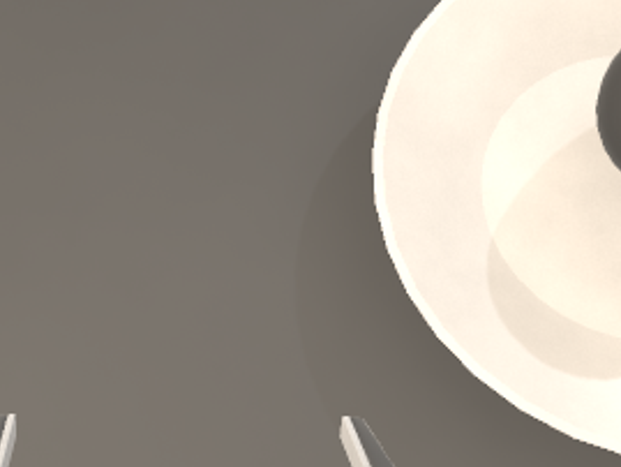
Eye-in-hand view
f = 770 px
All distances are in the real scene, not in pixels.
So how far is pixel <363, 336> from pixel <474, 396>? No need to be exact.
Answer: Just about 4 cm.
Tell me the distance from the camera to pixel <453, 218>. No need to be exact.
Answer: Estimated at 26 cm.
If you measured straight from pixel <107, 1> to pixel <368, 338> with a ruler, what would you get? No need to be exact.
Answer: I get 16 cm.
